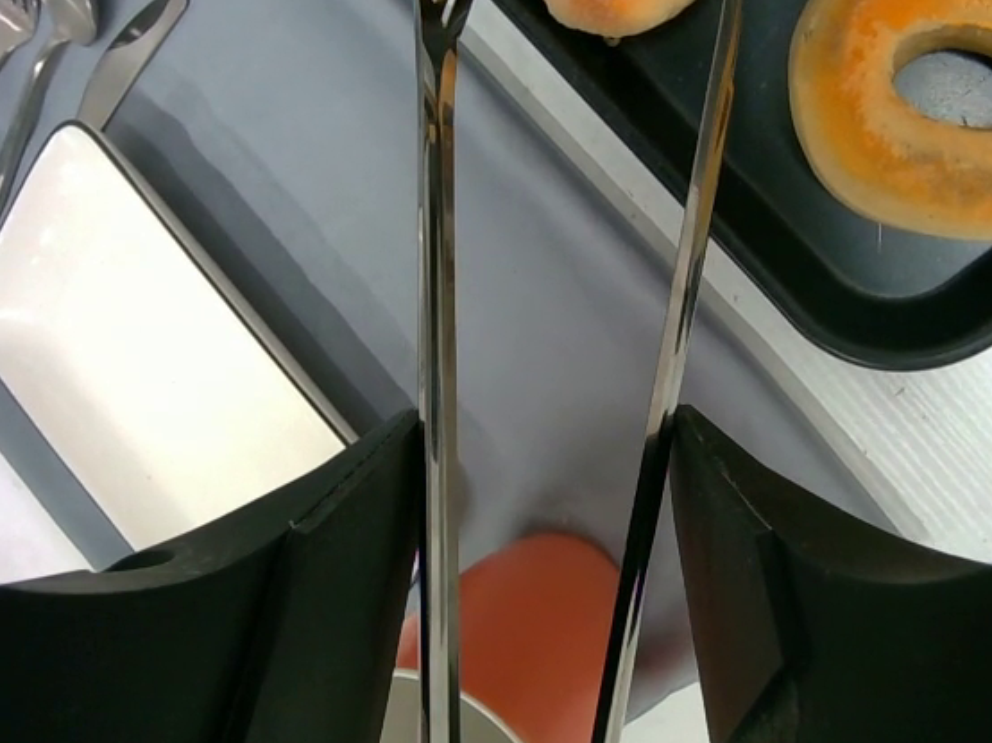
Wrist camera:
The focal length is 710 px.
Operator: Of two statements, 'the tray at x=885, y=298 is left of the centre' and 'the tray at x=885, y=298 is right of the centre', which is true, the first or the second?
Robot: the second
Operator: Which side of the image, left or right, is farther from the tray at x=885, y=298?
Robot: left
